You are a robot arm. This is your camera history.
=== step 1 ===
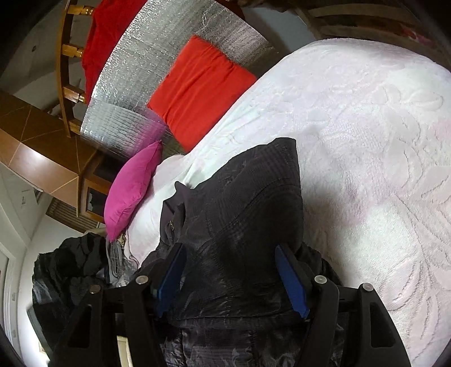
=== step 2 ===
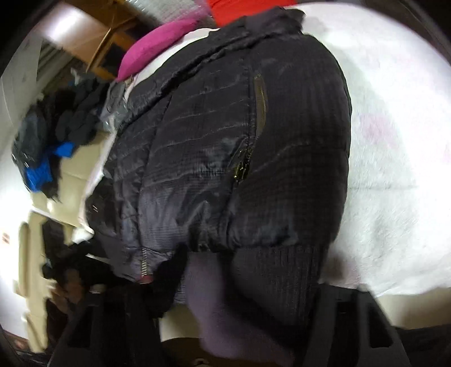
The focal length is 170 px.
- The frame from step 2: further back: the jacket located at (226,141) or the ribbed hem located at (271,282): the jacket
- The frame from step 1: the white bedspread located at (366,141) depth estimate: 13.6 cm
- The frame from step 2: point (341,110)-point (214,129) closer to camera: point (341,110)
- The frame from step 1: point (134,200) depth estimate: 50.4 cm
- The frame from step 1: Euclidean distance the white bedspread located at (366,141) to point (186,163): 50.6 cm
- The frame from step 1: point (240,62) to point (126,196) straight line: 71.7 cm
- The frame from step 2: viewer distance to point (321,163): 8.4 cm
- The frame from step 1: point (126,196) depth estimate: 52.0 cm
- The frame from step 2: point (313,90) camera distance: 10.6 cm
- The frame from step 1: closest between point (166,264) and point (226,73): point (166,264)
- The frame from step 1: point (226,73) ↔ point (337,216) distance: 58.0 cm
